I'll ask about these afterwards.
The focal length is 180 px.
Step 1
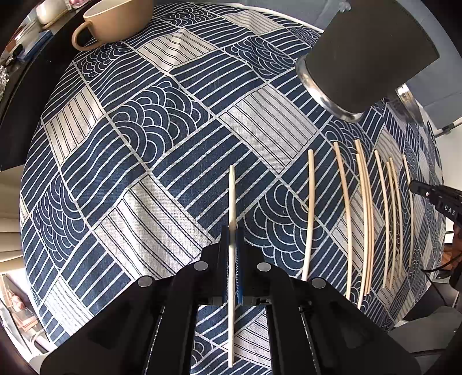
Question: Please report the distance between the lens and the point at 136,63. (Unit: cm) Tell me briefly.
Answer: About 14.7 centimetres from the camera.

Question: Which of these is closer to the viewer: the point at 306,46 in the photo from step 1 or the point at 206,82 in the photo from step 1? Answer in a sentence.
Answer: The point at 206,82 in the photo from step 1 is closer.

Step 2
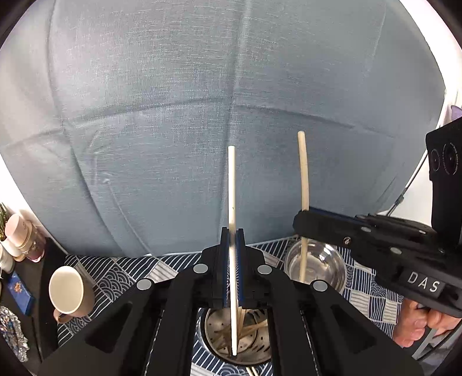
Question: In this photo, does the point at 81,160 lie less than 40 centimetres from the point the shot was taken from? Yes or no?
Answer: Yes.

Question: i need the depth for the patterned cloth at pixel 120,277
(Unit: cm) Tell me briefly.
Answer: Somewhere near 30.4 centimetres.

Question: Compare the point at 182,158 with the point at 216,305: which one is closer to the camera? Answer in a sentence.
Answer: The nearer one is the point at 216,305.

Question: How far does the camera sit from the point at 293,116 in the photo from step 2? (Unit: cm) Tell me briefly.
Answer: Approximately 20.7 centimetres.

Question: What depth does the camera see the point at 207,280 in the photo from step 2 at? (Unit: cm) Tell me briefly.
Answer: Around 7.5 centimetres.

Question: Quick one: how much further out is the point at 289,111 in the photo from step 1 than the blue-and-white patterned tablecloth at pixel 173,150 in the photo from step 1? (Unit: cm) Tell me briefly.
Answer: by 2.7 centimetres

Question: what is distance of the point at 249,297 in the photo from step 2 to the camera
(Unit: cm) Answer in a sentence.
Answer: I'd estimate 6.4 centimetres.

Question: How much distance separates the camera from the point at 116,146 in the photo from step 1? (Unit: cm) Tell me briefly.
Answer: 12.9 centimetres or so.

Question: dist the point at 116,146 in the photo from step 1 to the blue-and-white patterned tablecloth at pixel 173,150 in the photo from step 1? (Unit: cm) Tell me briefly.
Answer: Roughly 5.4 centimetres in a straight line.

